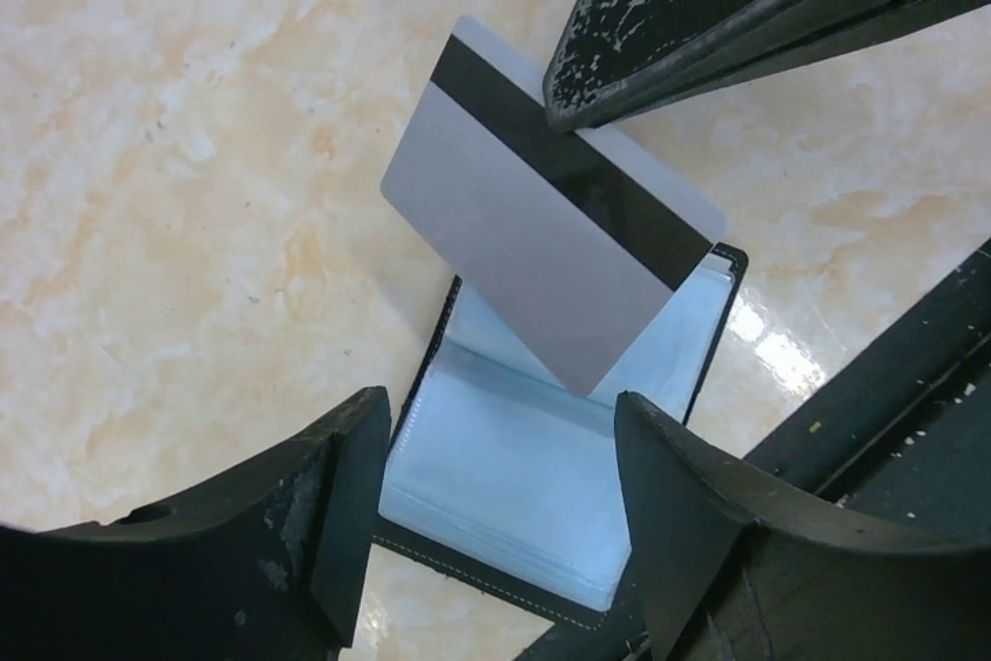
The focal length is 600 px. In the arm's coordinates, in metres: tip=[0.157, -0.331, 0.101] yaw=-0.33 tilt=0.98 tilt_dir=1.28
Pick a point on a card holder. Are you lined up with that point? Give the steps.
Card holder: pixel (501, 510)
Spot straight below the gripper: (510, 403)
Offset right in the picture ≈ -0.003 m
Offset up in the picture ≈ -0.040 m
Picture right, in the arm's axes = (cos(yaw), sin(yaw)) = (cos(-0.33), sin(-0.33)) = (0.946, -0.324)
Picture up, in the arm's axes = (-sin(yaw), cos(yaw)) = (0.324, 0.946)
Move = offset right · picture right + offset up · picture up = -0.003 · (0.946, -0.324) + (-0.040) · (0.324, 0.946) = (-0.016, -0.037) m
Goal = tip + move = (0.157, -0.331) + (-0.016, -0.037) = (0.141, -0.368) m
Distance to move = √((-0.016)² + (-0.037)²) = 0.040 m
Lined up (within 0.02 m)? 0.040 ≥ 0.02, so no
